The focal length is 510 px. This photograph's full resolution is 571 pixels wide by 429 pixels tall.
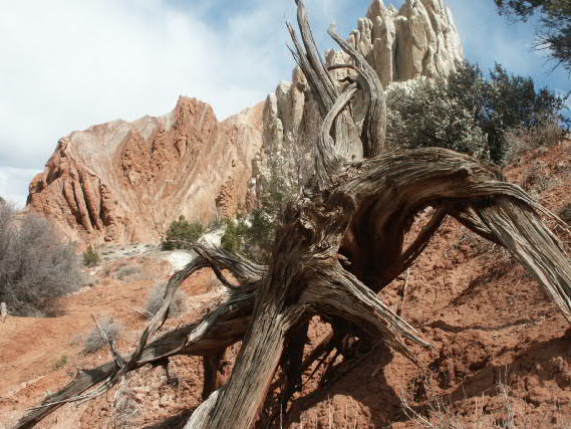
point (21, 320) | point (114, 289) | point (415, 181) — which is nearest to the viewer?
point (415, 181)

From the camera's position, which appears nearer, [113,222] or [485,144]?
[485,144]

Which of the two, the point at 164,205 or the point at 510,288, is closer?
the point at 510,288

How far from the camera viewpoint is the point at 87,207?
4544cm

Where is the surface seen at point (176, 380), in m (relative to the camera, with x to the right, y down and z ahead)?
(-1.24, 1.88, 5.78)

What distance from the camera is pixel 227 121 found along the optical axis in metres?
53.4

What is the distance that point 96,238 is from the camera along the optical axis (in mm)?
44251

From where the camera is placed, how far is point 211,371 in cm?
428

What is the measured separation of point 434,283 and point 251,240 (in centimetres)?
964

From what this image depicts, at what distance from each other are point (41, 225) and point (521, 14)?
18351 millimetres

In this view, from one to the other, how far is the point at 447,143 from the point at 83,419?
7.29 metres

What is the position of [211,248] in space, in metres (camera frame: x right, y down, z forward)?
(-0.61, 0.28, 4.19)

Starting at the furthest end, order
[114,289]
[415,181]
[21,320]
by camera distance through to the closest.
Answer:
[114,289], [21,320], [415,181]

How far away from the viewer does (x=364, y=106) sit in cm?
434

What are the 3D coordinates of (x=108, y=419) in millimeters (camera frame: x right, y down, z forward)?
(-1836, 2127, 5288)

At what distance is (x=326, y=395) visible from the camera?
3737mm

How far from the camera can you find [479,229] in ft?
12.1

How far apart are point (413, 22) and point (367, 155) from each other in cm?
3116

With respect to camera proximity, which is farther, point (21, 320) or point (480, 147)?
point (21, 320)

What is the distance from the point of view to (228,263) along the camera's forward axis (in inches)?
162

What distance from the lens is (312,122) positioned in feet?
54.2

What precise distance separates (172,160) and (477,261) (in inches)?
1919

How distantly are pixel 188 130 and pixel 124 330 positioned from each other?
44503 mm
